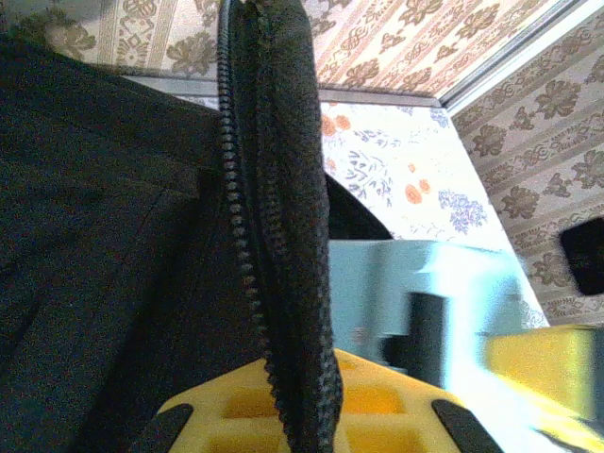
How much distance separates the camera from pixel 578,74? 61.4 centimeters
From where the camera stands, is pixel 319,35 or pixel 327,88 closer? pixel 319,35
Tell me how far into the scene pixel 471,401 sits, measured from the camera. 15.8 centimeters
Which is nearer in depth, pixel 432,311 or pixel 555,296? pixel 432,311
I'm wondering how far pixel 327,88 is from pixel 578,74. 42.7 centimeters
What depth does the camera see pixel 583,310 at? 66.1 centimeters
